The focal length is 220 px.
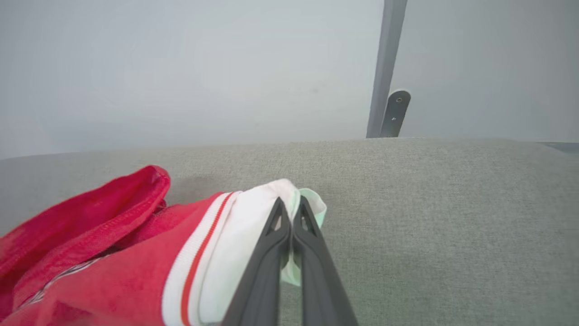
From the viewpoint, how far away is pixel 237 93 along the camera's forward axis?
0.434m

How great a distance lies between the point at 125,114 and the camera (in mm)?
473

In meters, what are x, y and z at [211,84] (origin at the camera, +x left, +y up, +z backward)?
(0.145, 0.145, -0.419)

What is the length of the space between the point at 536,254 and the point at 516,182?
0.080 metres

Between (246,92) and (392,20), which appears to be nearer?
(392,20)

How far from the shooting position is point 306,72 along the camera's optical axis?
39.8 cm

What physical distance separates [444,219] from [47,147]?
855 millimetres

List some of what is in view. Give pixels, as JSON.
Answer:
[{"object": "white sleeve", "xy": [253, 217]}]

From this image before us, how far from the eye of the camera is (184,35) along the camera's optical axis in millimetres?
348

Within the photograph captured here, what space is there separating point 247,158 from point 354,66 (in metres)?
0.254

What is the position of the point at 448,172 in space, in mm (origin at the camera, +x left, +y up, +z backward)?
(-181, -12, -250)

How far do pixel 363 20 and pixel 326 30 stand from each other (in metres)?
0.056

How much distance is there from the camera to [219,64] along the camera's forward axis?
386mm

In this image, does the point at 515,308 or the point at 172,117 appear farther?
the point at 172,117

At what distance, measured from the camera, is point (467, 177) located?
244mm

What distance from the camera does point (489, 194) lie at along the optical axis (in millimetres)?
228

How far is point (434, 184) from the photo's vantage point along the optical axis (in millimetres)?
242

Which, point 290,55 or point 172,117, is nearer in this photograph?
point 290,55
